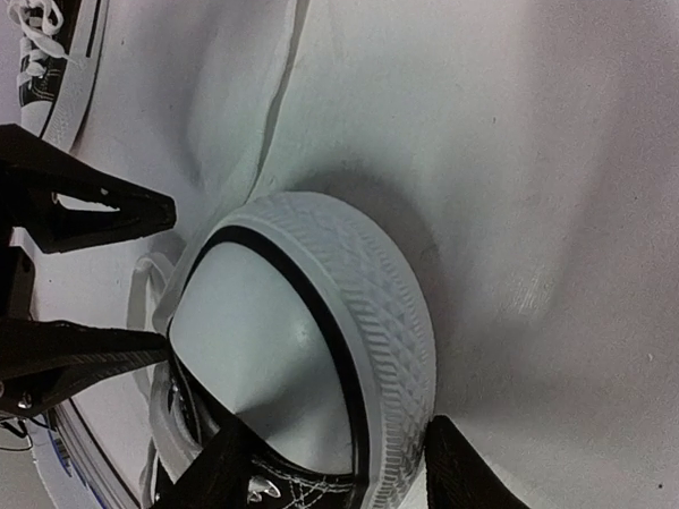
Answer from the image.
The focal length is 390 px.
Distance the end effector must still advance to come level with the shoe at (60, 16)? About 194 millimetres.
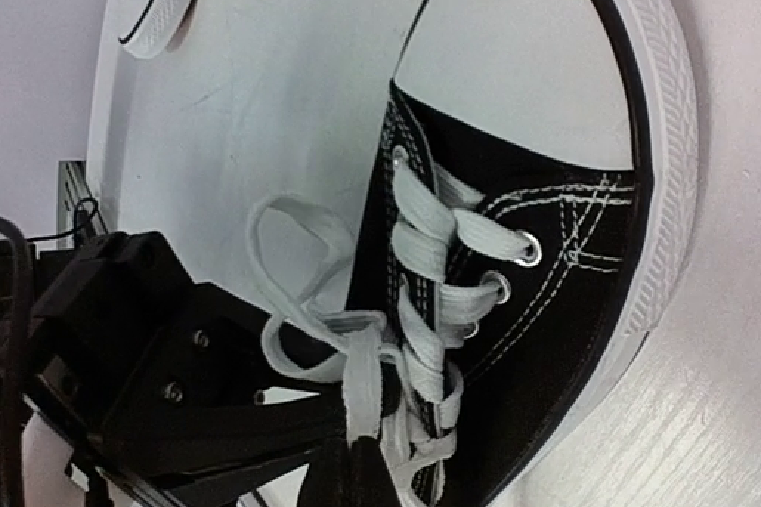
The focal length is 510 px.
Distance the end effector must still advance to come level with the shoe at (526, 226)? About 34 millimetres.
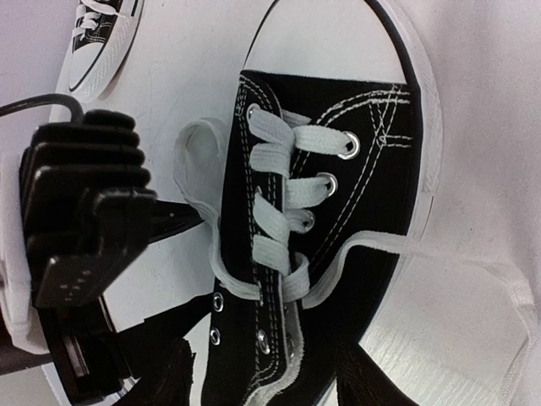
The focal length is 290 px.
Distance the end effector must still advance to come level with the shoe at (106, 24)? About 219 millimetres.
